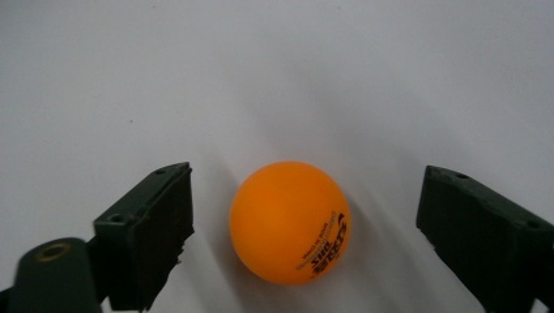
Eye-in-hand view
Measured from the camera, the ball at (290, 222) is 3.1 inches away.
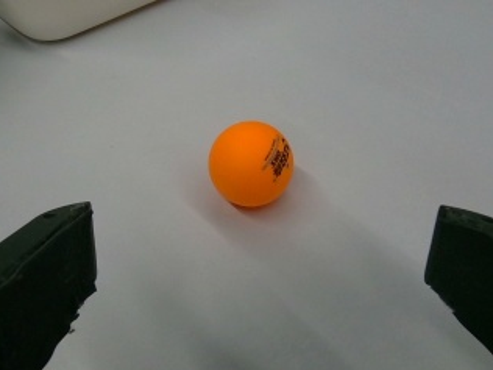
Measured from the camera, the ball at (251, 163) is 5.6 inches away.
